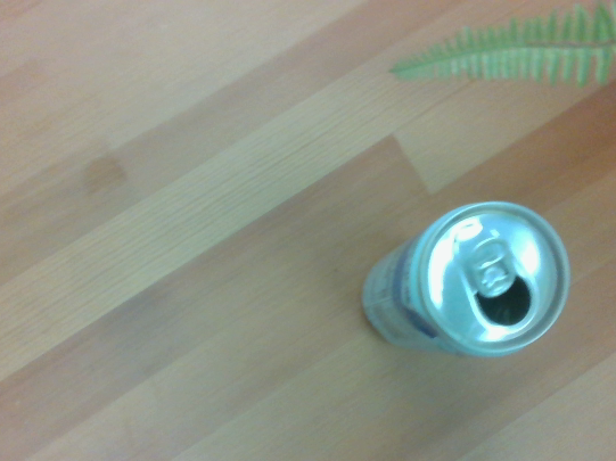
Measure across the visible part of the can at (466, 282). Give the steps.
Actual size ≈ 5.2 cm
Edge pixels: (428, 227), (514, 351)
Apparent size = √((514 − 428)² + (351 − 227)²) = 151 px
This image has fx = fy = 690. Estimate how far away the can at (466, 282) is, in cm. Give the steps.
Distance from the camera = focal length × actual size / apparent size = 690 × 5.2 / 151 = 23.8 cm
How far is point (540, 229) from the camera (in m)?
0.240
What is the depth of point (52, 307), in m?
0.361
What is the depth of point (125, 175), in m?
0.370
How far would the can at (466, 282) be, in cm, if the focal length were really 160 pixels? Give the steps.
Distance from the camera = focal length × actual size / apparent size = 160 × 5.2 / 151 = 5.5 cm
